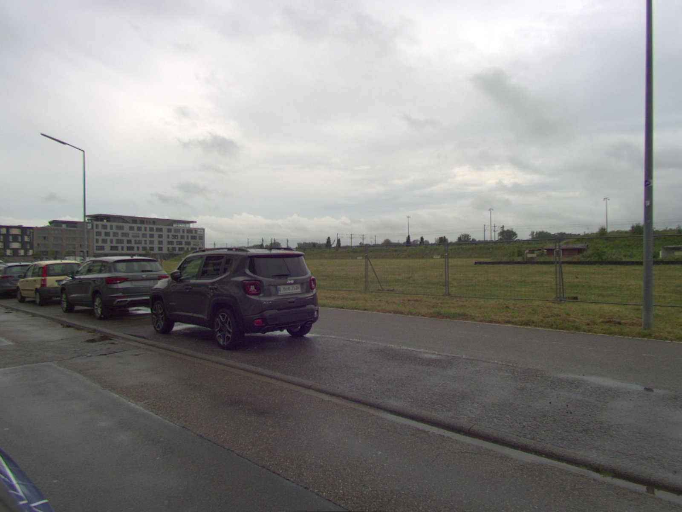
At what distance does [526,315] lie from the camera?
9375mm

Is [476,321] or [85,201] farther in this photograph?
[85,201]

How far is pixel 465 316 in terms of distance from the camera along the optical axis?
9688 mm

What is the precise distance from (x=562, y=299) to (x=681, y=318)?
12.4 feet

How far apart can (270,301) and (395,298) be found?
24.5 ft

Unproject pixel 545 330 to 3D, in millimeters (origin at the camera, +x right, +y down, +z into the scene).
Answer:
(3967, 1398, 8254)

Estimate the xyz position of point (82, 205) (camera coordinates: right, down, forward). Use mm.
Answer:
(-16725, -3158, 27499)

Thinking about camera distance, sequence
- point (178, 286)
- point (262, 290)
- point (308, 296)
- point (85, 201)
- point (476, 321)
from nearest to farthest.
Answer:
point (262, 290), point (308, 296), point (178, 286), point (476, 321), point (85, 201)

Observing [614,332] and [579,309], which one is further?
[579,309]

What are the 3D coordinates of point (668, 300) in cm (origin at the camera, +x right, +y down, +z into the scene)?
(956, 125, 1238)

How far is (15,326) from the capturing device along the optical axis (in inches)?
419

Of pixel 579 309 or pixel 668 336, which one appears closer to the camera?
pixel 668 336

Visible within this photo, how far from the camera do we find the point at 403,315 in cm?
1031

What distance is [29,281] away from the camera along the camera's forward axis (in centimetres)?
1520

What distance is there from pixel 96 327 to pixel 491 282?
16682 mm

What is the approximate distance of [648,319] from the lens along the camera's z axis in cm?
831

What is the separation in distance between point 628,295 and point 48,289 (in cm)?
1948

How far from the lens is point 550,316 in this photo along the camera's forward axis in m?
8.66

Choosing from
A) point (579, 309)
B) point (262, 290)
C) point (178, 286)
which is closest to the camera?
point (262, 290)

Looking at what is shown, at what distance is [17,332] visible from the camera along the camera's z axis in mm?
9578

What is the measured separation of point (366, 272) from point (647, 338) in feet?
35.1

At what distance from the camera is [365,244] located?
1684cm

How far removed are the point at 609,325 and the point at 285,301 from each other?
5.97m
